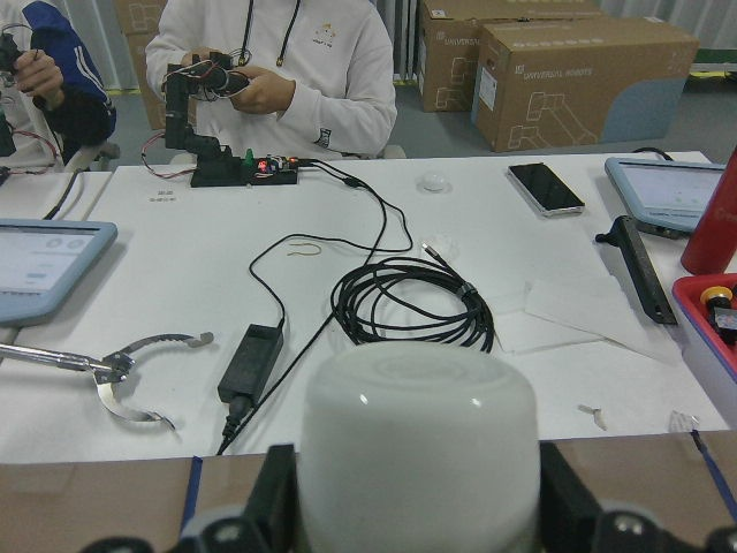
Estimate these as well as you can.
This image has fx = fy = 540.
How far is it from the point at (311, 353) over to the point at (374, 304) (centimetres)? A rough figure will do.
11 cm
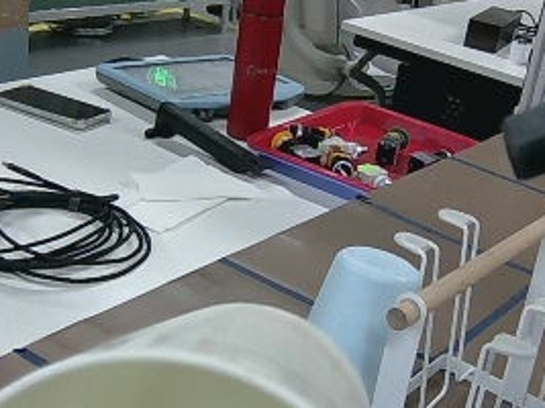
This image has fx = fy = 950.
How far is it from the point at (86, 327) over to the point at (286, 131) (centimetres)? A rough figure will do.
67 cm
